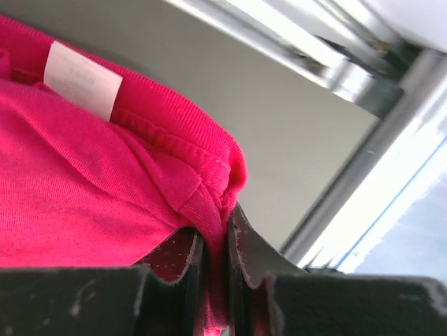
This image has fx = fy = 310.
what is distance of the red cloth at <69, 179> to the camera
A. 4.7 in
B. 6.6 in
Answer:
A
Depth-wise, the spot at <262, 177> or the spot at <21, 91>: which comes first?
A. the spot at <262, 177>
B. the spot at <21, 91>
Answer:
B
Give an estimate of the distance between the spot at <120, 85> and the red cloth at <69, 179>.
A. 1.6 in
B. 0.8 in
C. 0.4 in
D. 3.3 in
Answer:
A
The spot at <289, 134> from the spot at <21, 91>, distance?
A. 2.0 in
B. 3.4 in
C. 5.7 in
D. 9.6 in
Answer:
C
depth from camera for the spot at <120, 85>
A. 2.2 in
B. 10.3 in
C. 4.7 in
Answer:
C
